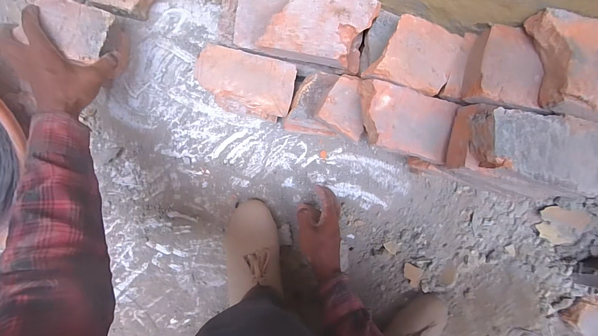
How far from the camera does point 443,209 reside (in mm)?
604

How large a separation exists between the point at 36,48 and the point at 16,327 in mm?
350

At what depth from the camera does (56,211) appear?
1.069ft

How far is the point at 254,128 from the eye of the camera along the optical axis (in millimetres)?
561

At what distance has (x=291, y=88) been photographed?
1.527ft

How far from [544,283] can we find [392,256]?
0.391 metres

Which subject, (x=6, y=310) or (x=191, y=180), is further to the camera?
(x=191, y=180)

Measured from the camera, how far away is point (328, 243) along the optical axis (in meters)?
0.585

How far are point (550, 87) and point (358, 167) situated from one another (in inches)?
12.65

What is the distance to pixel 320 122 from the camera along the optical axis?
0.471 meters

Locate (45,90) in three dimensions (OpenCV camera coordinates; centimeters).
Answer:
(-33.0, -10.1, 37.7)

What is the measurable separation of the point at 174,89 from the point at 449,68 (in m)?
0.460

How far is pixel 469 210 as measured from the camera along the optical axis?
1.947 ft

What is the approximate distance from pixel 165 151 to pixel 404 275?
1.761 feet

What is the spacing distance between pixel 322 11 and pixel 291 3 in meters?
0.045

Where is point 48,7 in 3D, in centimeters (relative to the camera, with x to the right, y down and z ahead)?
(-35.7, -23.0, 41.4)

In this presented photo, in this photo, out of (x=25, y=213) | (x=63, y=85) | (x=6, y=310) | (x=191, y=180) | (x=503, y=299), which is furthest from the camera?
(x=503, y=299)

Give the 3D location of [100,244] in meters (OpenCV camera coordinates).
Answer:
(-0.238, 0.092, 0.348)

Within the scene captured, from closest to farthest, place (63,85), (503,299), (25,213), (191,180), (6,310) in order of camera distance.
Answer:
1. (6,310)
2. (25,213)
3. (63,85)
4. (191,180)
5. (503,299)

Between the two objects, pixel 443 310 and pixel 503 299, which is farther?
pixel 503 299

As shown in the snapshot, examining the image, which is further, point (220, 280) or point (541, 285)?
point (541, 285)

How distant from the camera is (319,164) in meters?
0.581

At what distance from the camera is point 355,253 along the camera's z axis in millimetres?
591
